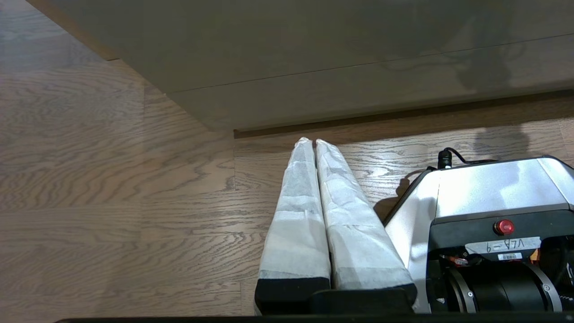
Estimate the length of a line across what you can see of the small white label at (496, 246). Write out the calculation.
Real span ≈ 13.4 cm
Edge pixels: (466, 249), (540, 242)
Span in pixels = sqrt((540 - 466)^2 + (249 - 242)^2) = 74 px
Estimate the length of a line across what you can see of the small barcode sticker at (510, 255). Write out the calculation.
Real span ≈ 4.2 cm
Edge pixels: (498, 257), (521, 255)
Span in pixels = sqrt((521 - 498)^2 + (257 - 255)^2) = 23 px
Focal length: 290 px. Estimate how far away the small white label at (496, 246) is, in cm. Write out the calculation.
Distance = focal length * real span / span in pixels = 290 * 13.4 / 74 = 52.5 cm
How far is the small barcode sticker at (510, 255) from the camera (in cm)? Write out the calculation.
Distance = focal length * real span / span in pixels = 290 * 4.2 / 23 = 53.0 cm
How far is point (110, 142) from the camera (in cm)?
97.7
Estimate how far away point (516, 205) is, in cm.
55.7
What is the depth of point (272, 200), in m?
0.852
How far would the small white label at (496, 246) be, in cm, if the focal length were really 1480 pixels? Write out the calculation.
Distance = focal length * real span / span in pixels = 1480 * 13.4 / 74 = 268.0 cm
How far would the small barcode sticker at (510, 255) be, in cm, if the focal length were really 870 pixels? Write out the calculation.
Distance = focal length * real span / span in pixels = 870 * 4.2 / 23 = 158.9 cm
